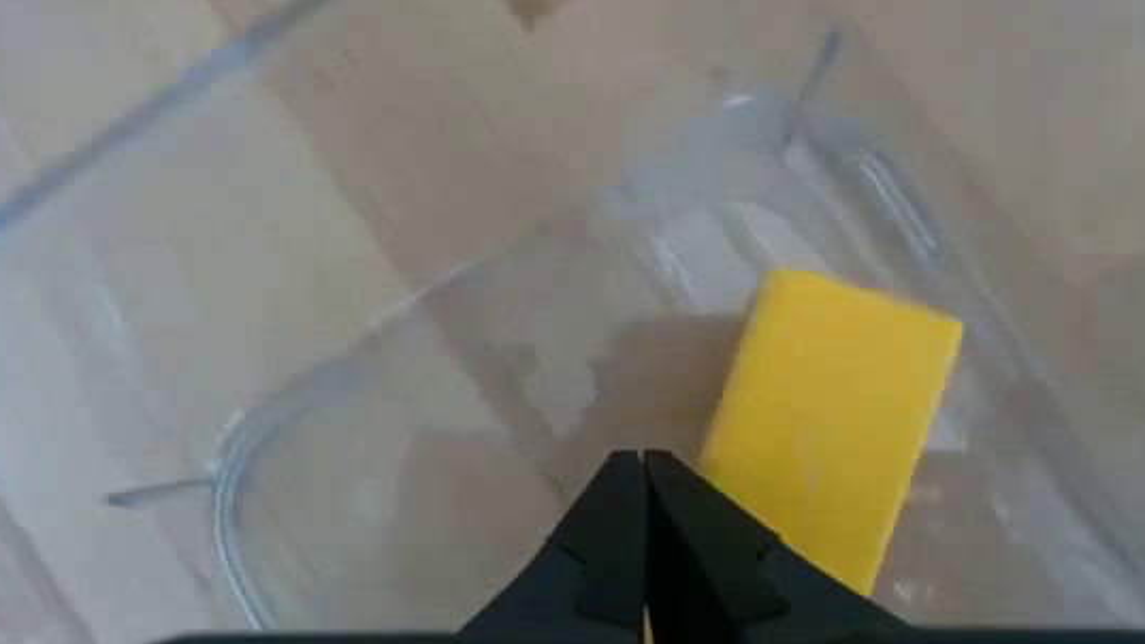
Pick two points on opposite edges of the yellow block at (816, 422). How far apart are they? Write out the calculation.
Physical span ≈ 2.7 cm
Edge pixels: (726, 390), (914, 458)
Span in pixels = √((914 − 726)² + (458 − 390)²) = 200 px
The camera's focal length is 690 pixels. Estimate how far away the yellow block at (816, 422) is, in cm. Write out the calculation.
Depth = focal length × physical span / span in pixels = 690 × 2.7 / 200 = 9.3 cm
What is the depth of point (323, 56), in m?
0.125
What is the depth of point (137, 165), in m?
0.127
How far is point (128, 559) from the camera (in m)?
0.124
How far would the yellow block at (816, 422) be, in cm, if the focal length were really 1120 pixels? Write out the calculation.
Depth = focal length × physical span / span in pixels = 1120 × 2.7 / 200 = 15.1 cm
